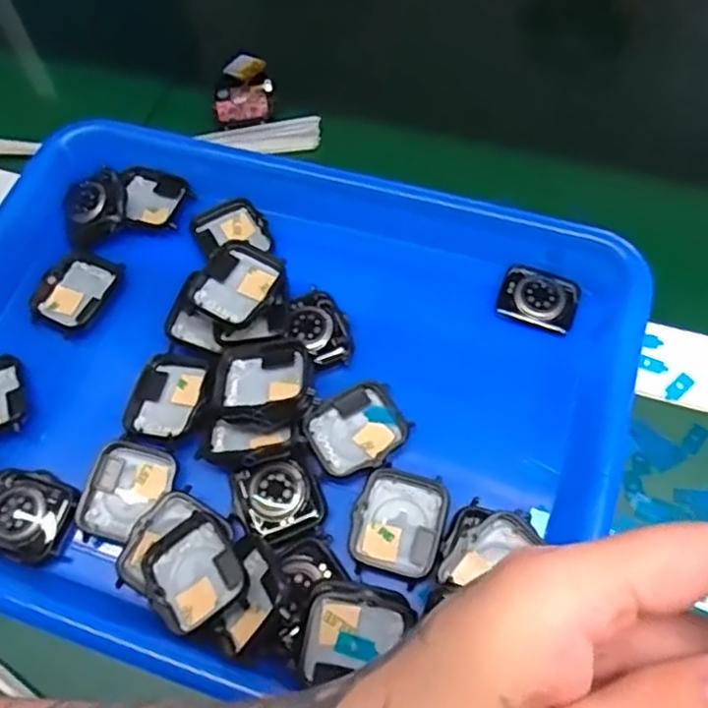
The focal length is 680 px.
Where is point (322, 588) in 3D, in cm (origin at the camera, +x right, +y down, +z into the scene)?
(-1.3, 9.5, 27.6)

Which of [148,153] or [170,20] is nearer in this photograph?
[148,153]

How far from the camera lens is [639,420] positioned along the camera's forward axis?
320mm

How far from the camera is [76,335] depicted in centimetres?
34.7

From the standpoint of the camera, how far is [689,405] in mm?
320

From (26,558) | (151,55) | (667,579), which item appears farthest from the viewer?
(151,55)

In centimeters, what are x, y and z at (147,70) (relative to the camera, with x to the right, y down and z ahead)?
(-31.8, -43.5, 104.2)

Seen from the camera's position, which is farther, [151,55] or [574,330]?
[151,55]

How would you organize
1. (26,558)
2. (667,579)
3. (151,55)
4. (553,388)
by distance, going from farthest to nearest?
(151,55) > (553,388) > (26,558) > (667,579)

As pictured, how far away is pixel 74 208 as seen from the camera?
0.37m

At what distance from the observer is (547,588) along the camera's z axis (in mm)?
159

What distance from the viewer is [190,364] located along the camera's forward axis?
1.119 ft

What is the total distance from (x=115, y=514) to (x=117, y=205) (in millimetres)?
165

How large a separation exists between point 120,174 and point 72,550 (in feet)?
0.67

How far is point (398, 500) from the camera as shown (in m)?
0.30

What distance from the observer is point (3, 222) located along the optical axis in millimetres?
360

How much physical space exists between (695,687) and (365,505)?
15.7 centimetres

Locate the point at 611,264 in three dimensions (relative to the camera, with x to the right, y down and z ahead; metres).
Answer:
(0.125, -0.044, 0.329)

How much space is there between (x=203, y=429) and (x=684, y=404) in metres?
0.23

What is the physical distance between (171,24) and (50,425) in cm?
90.8

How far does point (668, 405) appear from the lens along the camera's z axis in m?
0.32

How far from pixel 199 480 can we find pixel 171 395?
0.05 metres

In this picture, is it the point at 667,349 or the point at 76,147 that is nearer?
the point at 667,349
